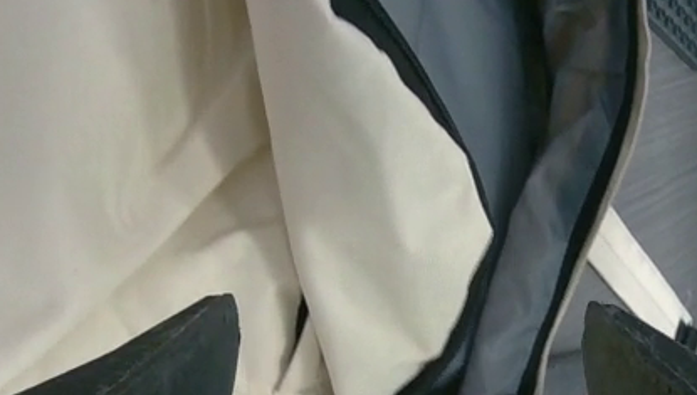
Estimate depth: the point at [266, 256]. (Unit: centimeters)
26.0 cm.
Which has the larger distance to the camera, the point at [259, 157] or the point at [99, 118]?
The point at [259, 157].
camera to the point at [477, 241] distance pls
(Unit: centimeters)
23.4 cm.
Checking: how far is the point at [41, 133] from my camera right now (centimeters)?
22.0 cm.
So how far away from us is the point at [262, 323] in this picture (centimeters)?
27.3 cm.
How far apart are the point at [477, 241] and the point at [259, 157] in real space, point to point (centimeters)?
8.5 cm.
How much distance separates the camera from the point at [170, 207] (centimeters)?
24.4 cm.
